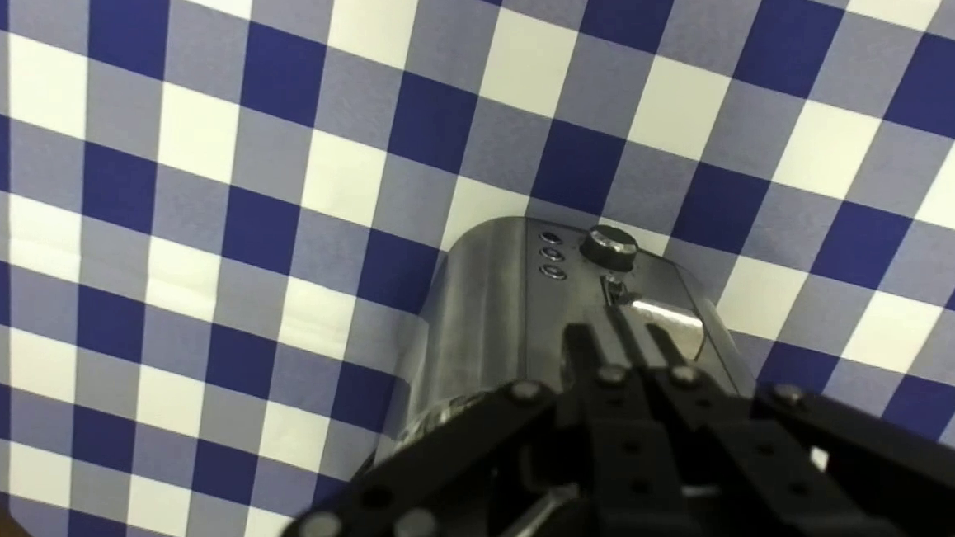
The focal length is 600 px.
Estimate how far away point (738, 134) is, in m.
0.311
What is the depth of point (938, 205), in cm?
31.9
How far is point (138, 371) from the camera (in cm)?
37.8
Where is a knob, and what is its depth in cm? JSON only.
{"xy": [609, 246], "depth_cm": 27.4}
